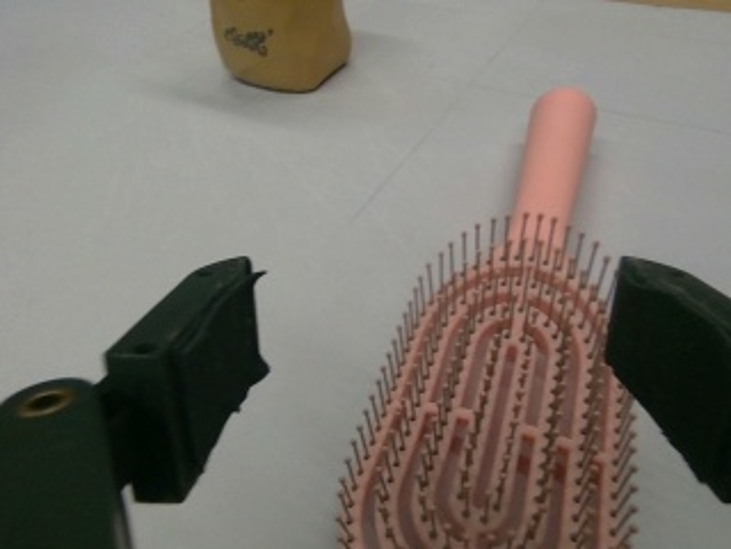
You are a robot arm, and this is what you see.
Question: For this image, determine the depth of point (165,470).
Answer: 7.2 cm

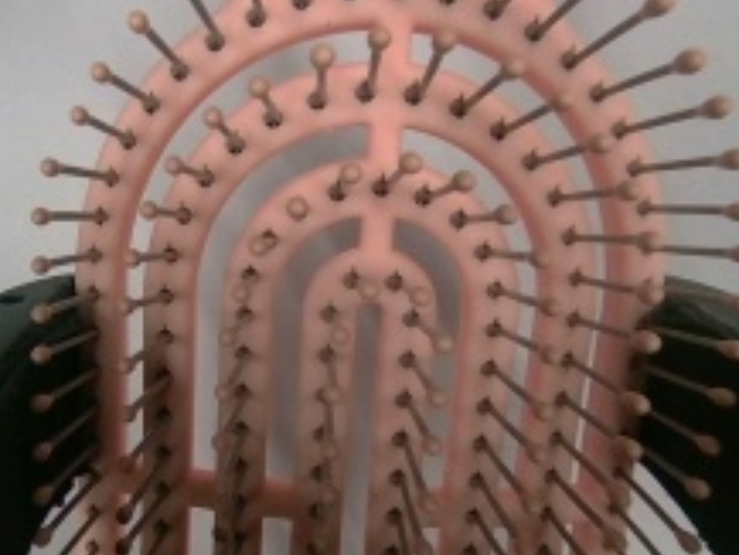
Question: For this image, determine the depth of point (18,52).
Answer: 13.1 cm

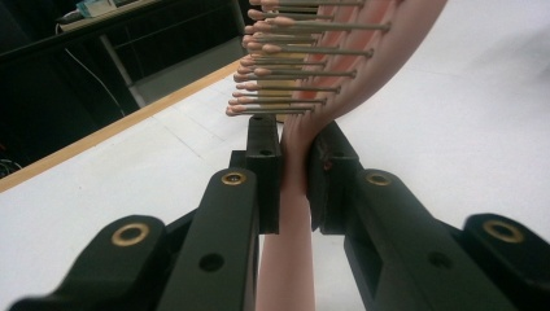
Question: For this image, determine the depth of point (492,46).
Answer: 31.7 cm

